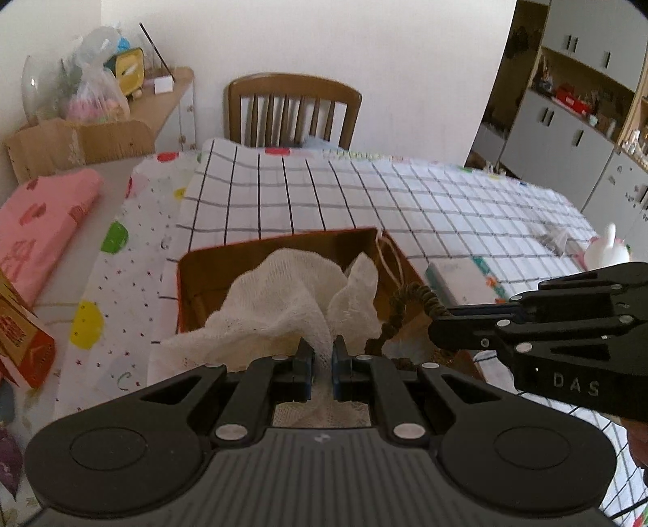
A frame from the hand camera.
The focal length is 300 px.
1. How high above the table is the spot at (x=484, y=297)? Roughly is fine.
1 inch
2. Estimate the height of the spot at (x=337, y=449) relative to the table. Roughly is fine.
6 inches
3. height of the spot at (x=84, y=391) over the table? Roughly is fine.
0 inches
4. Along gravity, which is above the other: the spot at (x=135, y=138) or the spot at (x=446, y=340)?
The spot at (x=446, y=340)
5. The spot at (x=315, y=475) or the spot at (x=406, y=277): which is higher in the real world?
The spot at (x=315, y=475)
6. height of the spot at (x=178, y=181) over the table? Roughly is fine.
0 inches
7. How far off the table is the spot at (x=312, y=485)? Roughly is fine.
7 inches
